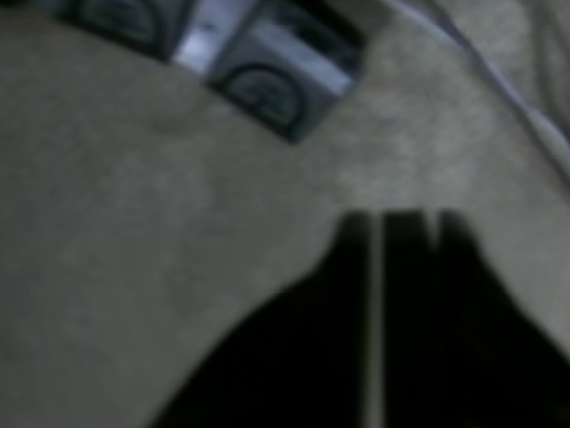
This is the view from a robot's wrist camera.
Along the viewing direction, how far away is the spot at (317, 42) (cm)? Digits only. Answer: 58.9
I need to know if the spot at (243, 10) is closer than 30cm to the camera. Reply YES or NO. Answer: NO.
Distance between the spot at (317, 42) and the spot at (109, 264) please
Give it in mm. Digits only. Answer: 346
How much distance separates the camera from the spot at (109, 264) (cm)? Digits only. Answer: 80.3
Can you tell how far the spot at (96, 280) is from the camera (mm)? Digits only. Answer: 819
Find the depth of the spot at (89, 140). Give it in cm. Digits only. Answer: 71.3
